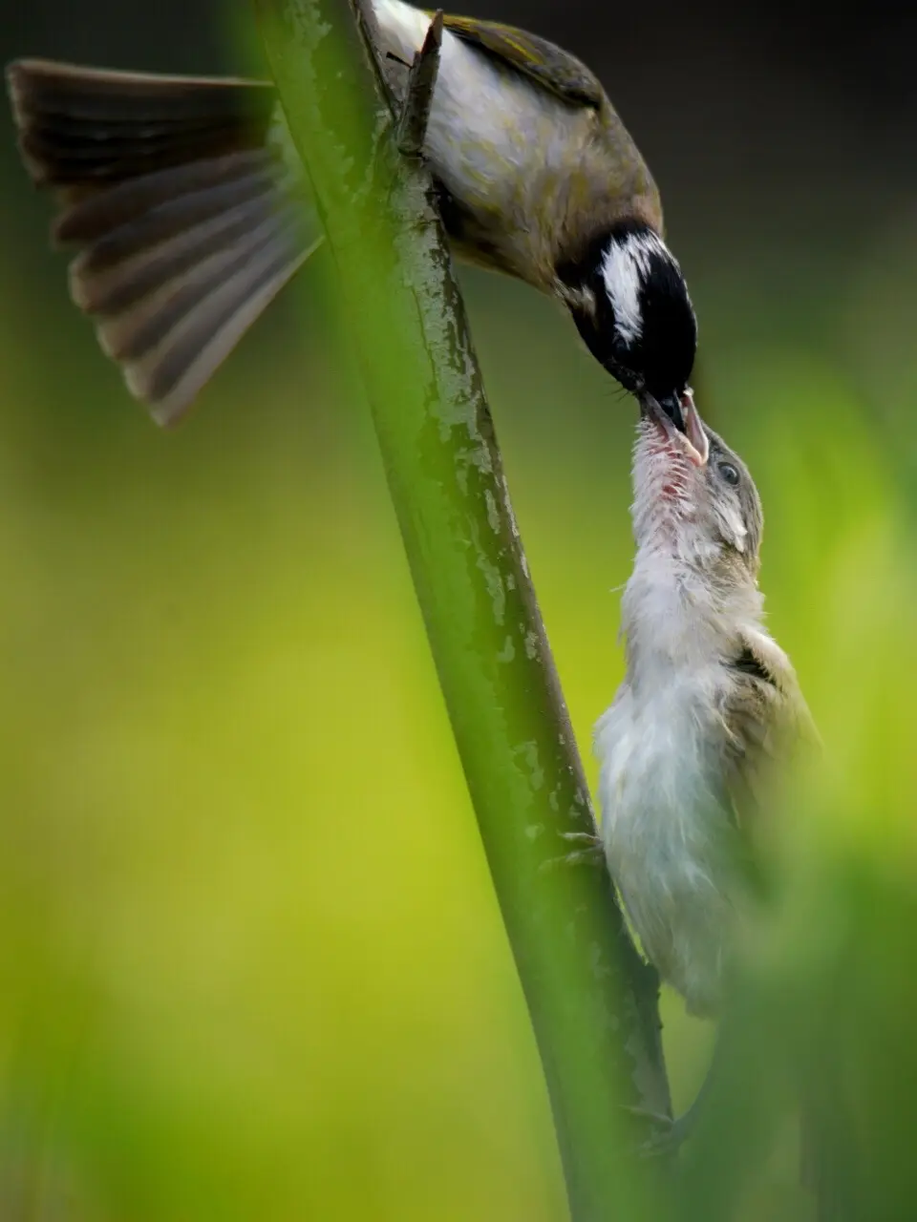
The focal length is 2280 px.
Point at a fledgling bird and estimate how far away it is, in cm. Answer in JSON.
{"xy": [693, 706], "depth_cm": 42.3}
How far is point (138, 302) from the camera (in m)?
0.49
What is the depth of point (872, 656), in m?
0.21
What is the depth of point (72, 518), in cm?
62.6
